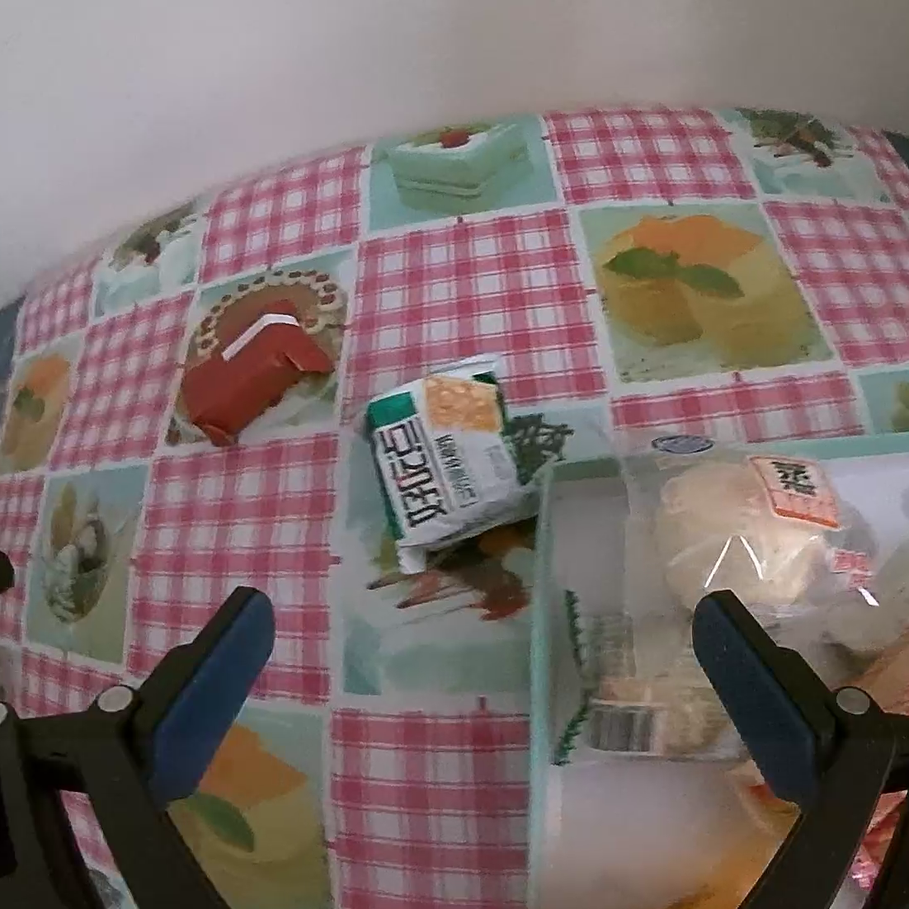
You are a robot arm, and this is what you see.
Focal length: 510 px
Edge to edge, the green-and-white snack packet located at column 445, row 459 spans 4.9 centimetres.
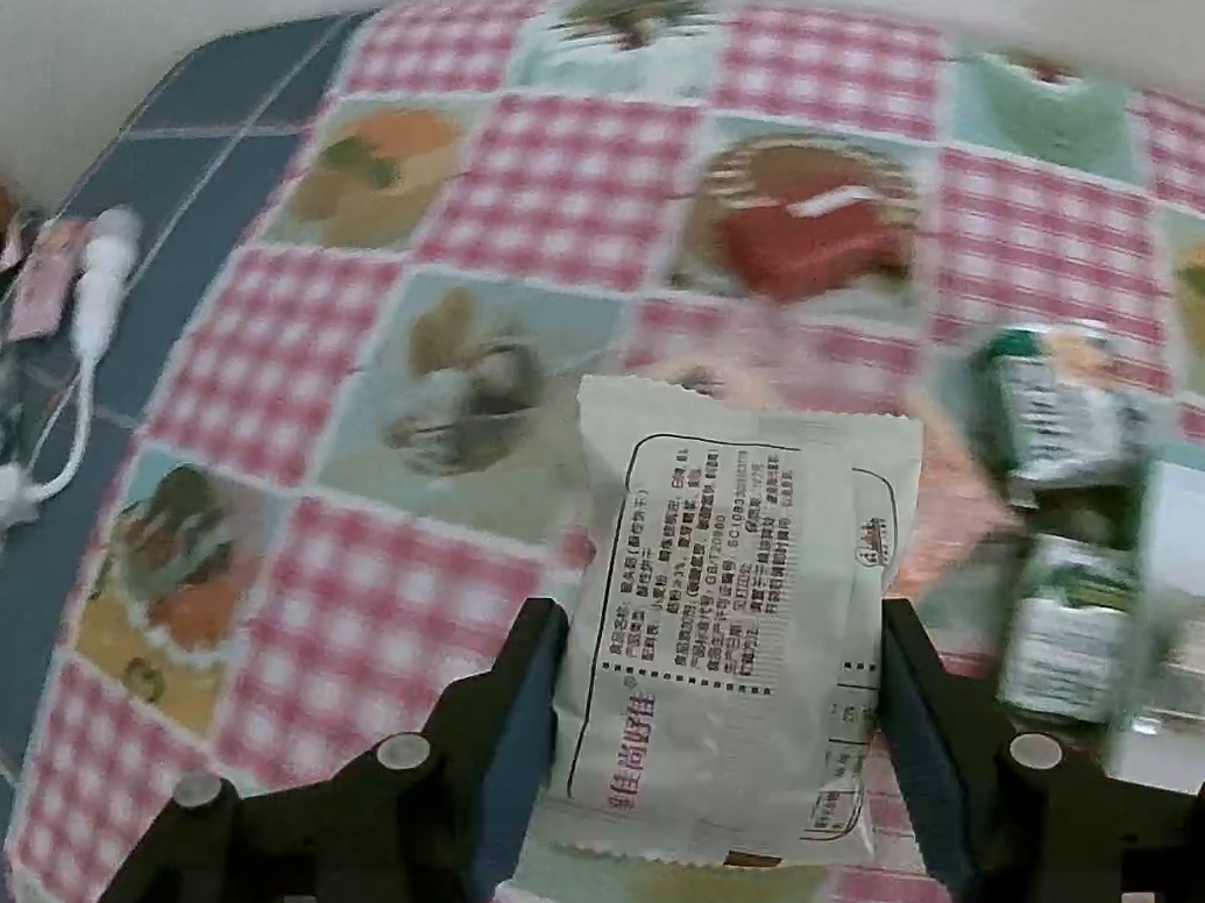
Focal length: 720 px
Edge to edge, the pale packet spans 4.6 centimetres.
